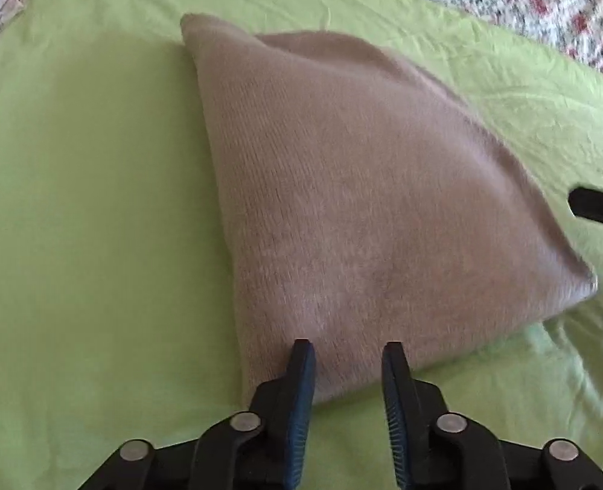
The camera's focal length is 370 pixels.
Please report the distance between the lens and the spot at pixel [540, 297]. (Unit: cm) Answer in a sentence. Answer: The spot at pixel [540, 297] lies at roughly 17.8 centimeters from the camera.
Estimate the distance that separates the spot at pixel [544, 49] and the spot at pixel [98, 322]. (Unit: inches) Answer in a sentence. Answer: Measured point to point, the spot at pixel [544, 49] and the spot at pixel [98, 322] are 32.3 inches apart.
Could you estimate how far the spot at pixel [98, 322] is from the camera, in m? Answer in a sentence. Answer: The camera is separated from the spot at pixel [98, 322] by 0.141 meters.
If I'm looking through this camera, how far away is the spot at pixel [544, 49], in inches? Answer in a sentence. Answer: Measured from the camera, the spot at pixel [544, 49] is 21.9 inches away.
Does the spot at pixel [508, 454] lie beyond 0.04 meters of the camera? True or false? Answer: True.
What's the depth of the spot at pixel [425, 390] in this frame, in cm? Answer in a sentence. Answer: The range from the camera to the spot at pixel [425, 390] is 8.8 centimeters.
